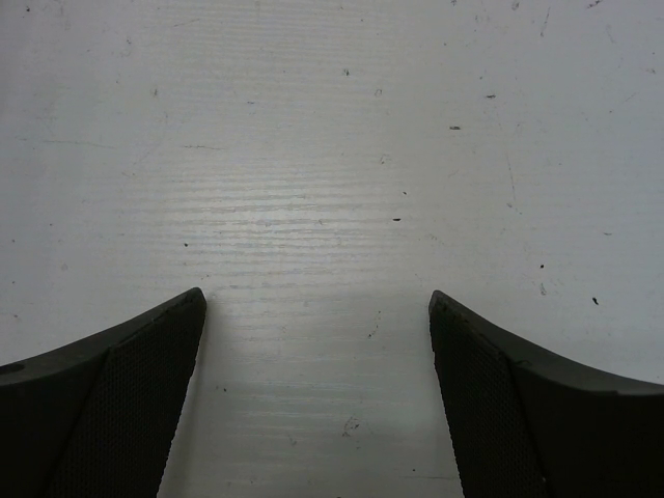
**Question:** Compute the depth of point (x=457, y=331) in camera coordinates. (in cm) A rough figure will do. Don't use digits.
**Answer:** twelve centimetres

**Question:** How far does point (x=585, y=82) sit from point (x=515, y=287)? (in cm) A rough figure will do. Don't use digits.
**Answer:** ten centimetres

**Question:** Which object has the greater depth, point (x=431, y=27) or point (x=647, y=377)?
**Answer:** point (x=431, y=27)

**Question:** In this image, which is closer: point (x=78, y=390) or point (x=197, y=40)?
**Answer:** point (x=78, y=390)

